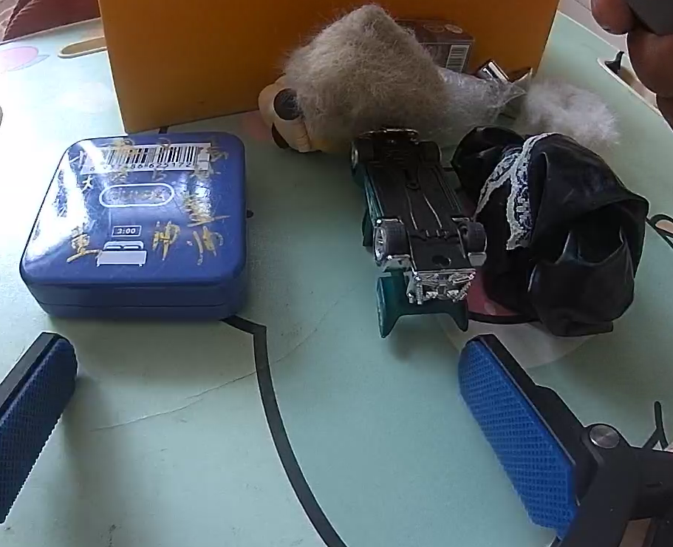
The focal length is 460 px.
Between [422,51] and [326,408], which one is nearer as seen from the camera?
[326,408]

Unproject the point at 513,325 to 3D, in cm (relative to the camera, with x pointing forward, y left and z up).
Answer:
(13.6, -5.6, -1.8)

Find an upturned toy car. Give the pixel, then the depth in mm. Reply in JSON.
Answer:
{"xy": [416, 225], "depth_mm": 121}

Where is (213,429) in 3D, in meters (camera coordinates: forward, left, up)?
(0.105, 0.029, -0.040)

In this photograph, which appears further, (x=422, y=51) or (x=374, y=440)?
(x=422, y=51)

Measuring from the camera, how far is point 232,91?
0.167m

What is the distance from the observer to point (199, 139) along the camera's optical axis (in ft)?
0.459

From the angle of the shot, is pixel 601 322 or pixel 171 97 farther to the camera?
pixel 171 97

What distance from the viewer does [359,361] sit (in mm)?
123

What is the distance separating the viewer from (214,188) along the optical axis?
0.127 metres

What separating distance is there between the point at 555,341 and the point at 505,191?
51mm

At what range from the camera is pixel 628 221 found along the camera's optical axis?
0.340ft

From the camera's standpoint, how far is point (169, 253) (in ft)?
0.364

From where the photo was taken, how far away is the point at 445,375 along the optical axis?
123mm

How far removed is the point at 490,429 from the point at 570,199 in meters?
0.061

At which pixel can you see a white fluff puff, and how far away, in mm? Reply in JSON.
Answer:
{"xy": [571, 106], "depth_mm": 176}

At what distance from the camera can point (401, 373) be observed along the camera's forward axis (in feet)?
0.401

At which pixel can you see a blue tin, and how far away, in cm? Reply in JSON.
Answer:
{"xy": [142, 225], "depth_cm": 11.5}

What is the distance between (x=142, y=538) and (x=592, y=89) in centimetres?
33.1

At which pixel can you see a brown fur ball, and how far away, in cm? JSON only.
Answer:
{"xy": [364, 69], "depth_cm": 12.1}

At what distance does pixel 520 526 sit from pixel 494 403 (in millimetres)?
37
